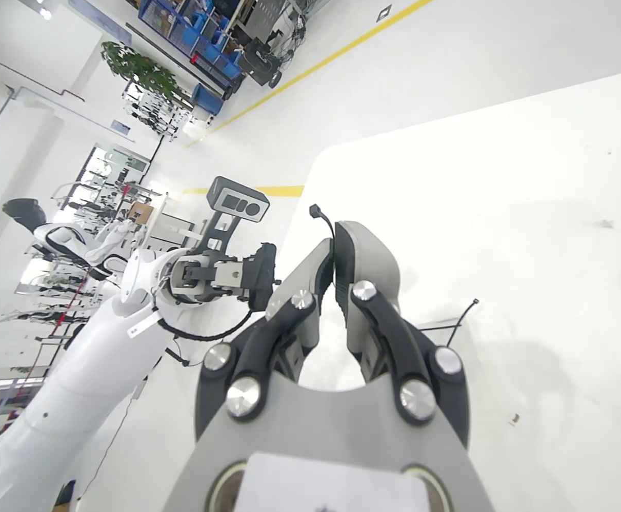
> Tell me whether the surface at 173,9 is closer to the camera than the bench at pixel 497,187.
No
